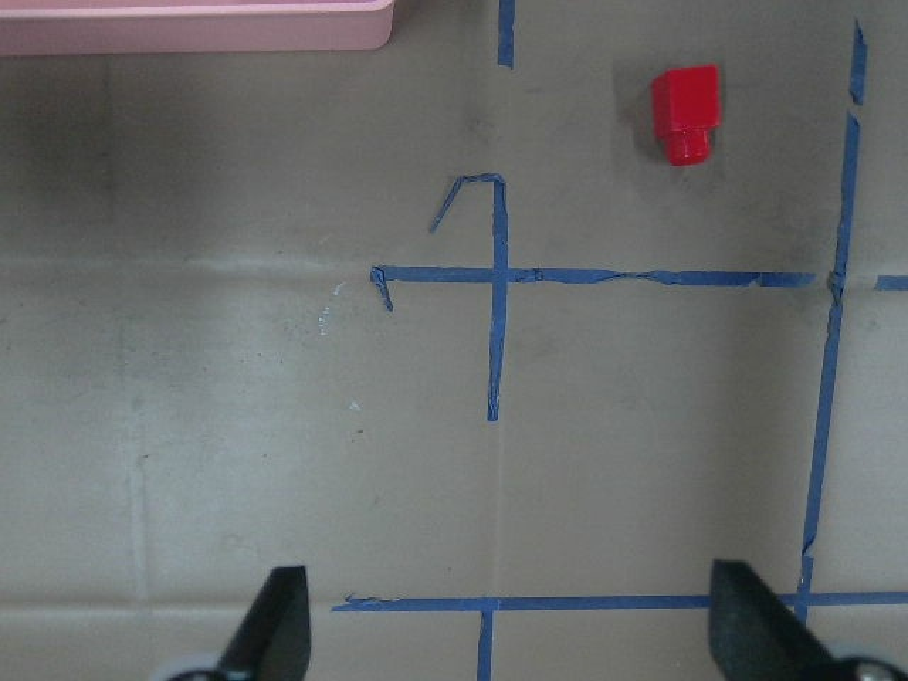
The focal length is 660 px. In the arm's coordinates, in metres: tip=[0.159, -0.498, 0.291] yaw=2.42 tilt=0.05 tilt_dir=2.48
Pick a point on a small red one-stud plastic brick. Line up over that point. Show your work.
Small red one-stud plastic brick: at (684, 114)
Where the gripper would land: (456, 386)
Offset right in the image: about 0.143 m
Offset up in the image: about 0.174 m
Image right, in the arm's axes = (cos(yaw), sin(yaw)) = (cos(2.42), sin(2.42)) = (-0.751, 0.661)
Image up, in the arm's axes = (-sin(yaw), cos(yaw)) = (-0.661, -0.751)
Move = offset right * image right + offset up * image up = 0.143 * (-0.751, 0.661) + 0.174 * (-0.661, -0.751) = (-0.222, -0.036) m
Target = tip + move = (0.159, -0.498) + (-0.222, -0.036) = (-0.063, -0.534) m
Distance to move = sqrt((-0.222)^2 + (-0.036)^2) = 0.225 m
Lined up to begin with (within 0.02 m)? 0.225 >= 0.02, so no
